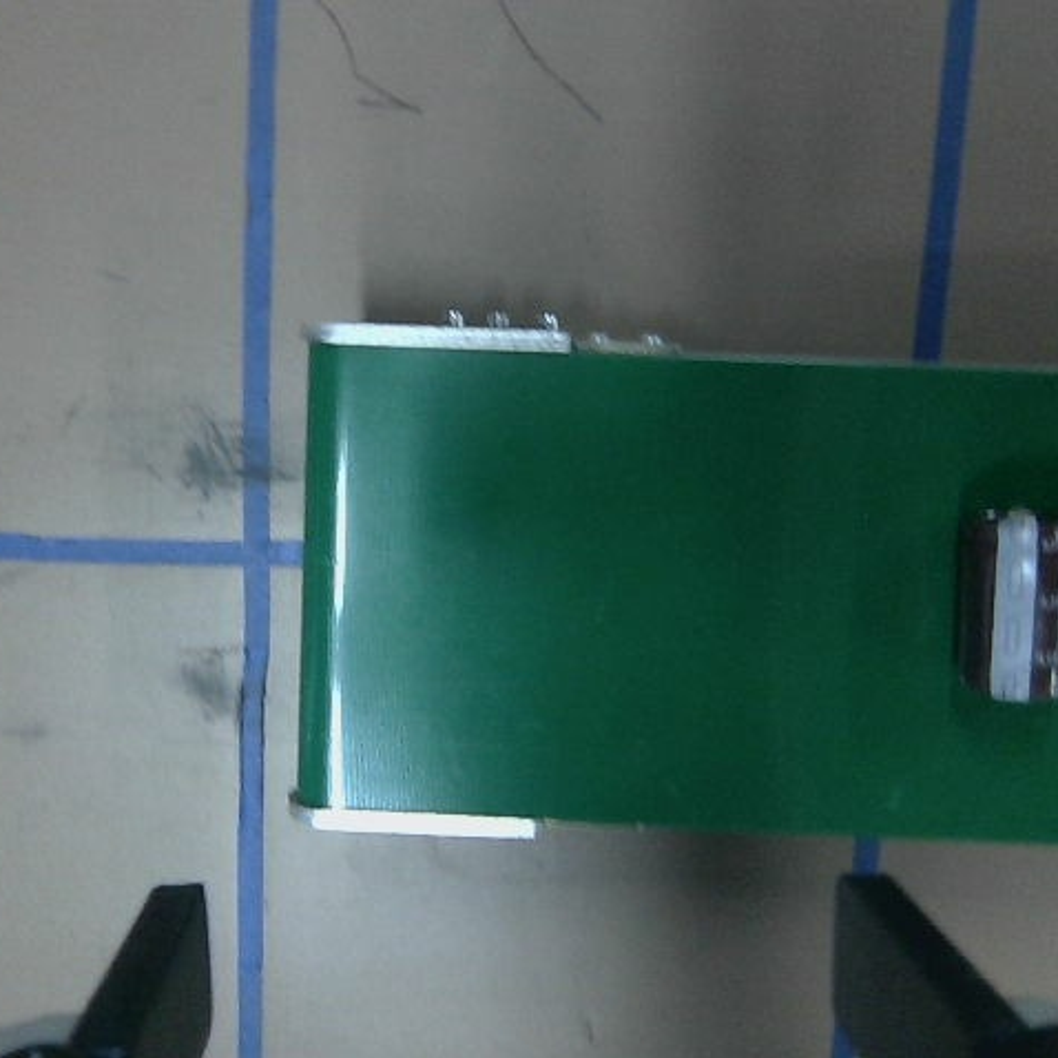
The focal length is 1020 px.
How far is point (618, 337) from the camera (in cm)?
37.9
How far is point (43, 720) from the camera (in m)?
0.406
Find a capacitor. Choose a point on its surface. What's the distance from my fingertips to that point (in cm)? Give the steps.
Where the fingertips would meet: at (512, 902), depth ≈ 16.0 cm
Capacitor: at (1019, 569), depth ≈ 28.2 cm
Forward = object depth − fingertip depth = 28.2 − 16.0 = 12.2 cm
Right of the fingertips ≈ 14.9 cm
Down from the fingertips ≈ -4.7 cm
Distance = √(forward² + right² + down²) = √(12.2² + 14.9² + (-4.7)²) = 19.8 cm
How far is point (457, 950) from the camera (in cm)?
40.8
